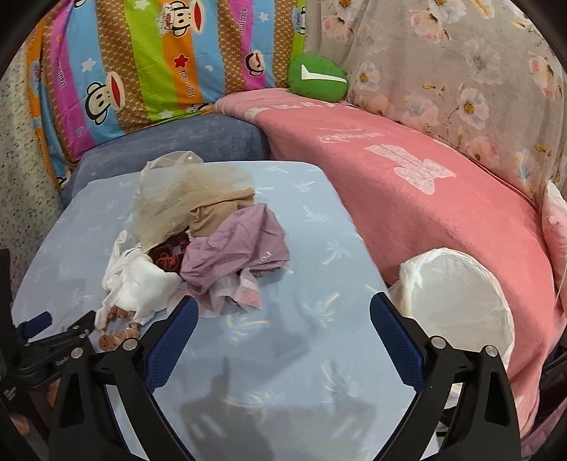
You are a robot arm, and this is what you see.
- Tell me how far into the scene the blue-grey pillow at <177, 144> sits, measured from the camera.
(a) 296 mm
(b) 609 mm
- (b)
- Tell me how far into the scene the pink blanket at <425, 199> sits, measured from the camera.
(a) 184 mm
(b) 368 mm
(c) 92 mm
- (b)
- Tell me how far into the scene the white lined bin at <457, 301> sits, measured from the camera.
(a) 154 mm
(b) 223 mm
(c) 322 mm
(d) 465 mm
- (c)
- Tell me how far into the scene the point at <305, 207> sits, measured from the camera.
(a) 377 mm
(b) 225 mm
- (a)
- Tell me how far into the scene the point at <323, 272> sits, measured from the camera.
(a) 279 mm
(b) 479 mm
(c) 822 mm
(d) 163 mm
- (a)
- Tell me how far into the scene the lilac cloth at <234, 248> sits, measured from the camera.
(a) 102 mm
(b) 746 mm
(c) 198 mm
(d) 384 mm
- (c)
- Say which is more distant from the camera: the green cushion at <316, 82> or the point at <352, 352>.
(a) the green cushion at <316, 82>
(b) the point at <352, 352>
- (a)
- Depth to the point at <403, 179>, please.
(a) 405 mm
(b) 1272 mm
(c) 228 mm
(d) 718 mm
- (a)
